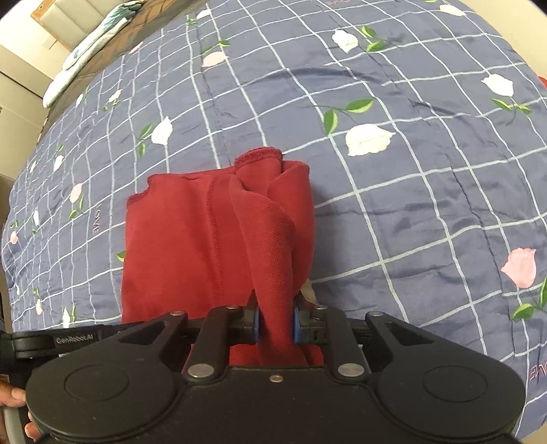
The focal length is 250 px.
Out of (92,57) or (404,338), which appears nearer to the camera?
(404,338)

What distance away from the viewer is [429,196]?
0.21 m

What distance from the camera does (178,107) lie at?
0.34 metres

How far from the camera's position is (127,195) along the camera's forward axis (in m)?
0.34

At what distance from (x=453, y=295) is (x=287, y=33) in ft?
1.34

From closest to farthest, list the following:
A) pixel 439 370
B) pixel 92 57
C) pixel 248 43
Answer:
1. pixel 439 370
2. pixel 248 43
3. pixel 92 57

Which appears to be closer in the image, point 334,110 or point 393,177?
point 393,177

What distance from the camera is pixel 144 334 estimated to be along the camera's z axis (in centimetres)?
7.5

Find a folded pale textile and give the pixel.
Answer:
(92, 37)

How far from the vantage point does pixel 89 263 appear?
34.2 cm

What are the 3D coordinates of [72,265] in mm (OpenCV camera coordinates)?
(-385, 57, 364)

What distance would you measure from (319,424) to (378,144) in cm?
25.1

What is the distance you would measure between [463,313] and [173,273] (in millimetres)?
265

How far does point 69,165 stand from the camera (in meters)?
0.44

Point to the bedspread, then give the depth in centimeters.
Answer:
(410, 204), 21.4 centimeters

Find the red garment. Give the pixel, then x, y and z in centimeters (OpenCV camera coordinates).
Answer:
(184, 246), at (-8.4, 1.0, 22.1)

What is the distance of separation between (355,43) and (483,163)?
232mm

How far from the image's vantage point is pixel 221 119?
1.017 ft

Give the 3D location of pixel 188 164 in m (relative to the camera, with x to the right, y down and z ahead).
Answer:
(-0.115, -0.092, 0.310)

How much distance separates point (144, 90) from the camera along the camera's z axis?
381mm
